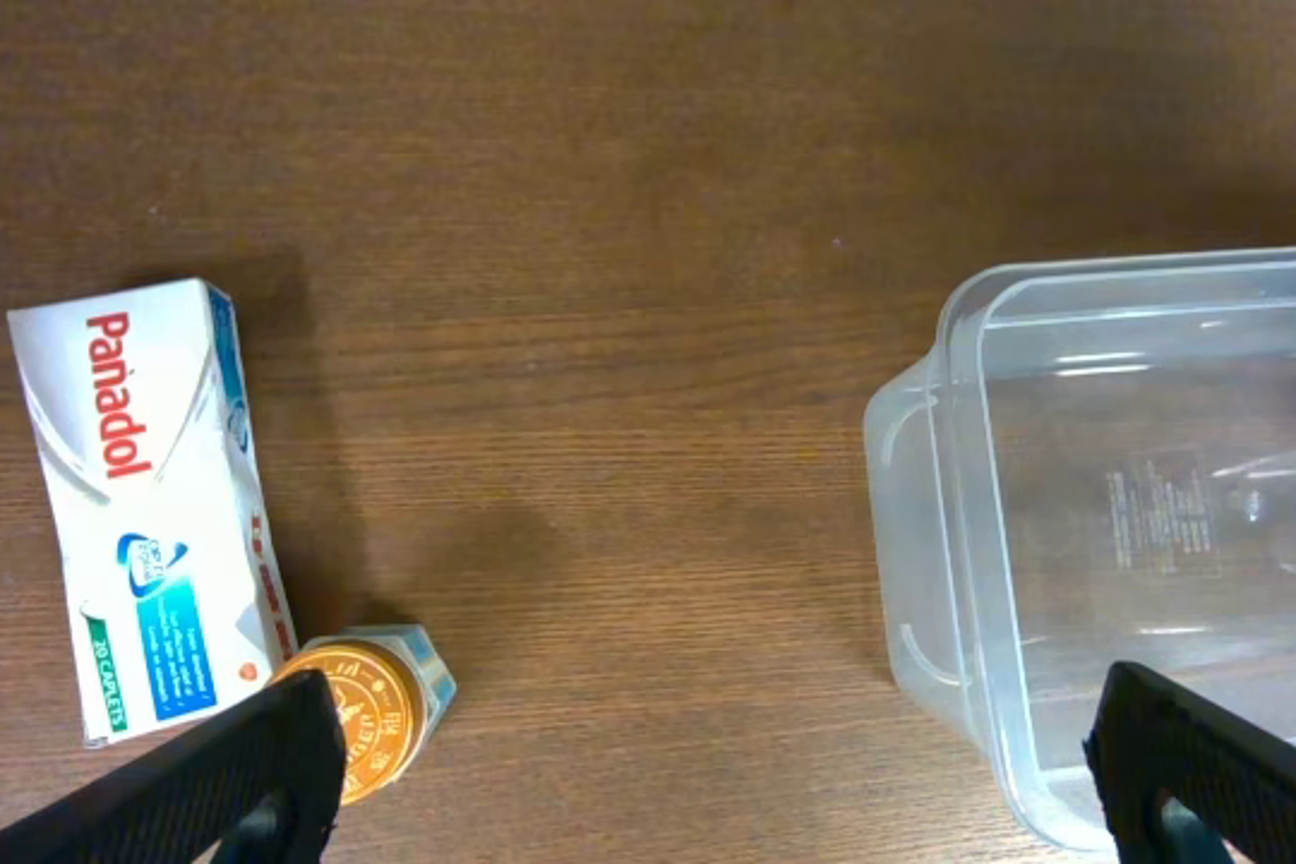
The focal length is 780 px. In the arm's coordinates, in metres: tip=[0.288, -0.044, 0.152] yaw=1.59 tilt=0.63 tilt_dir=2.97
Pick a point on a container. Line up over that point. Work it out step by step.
Container: pixel (378, 661)
Spot straight below the gripper: (654, 616)
Error right in the picture ≈ -0.070 m
Error up in the picture ≈ -0.007 m
Picture right, in the arm's axes = (cos(yaw), sin(yaw)) = (cos(1.59), sin(1.59)) = (-0.019, 1.000)
Picture up, in the arm's axes = (-sin(yaw), cos(yaw)) = (-1.000, -0.019)
Move = error right × picture right + error up × picture up = -0.070 × (-0.019, 1.000) + (-0.007) × (-1.000, -0.019) = (0.008, -0.070) m
Goal = tip + move = (0.288, -0.044) + (0.008, -0.070) = (0.296, -0.114) m
Length of the move = √(0.008² + (-0.070)²) = 0.070 m
Already lined up (within 0.02 m)? 0.070 ≥ 0.02, so no
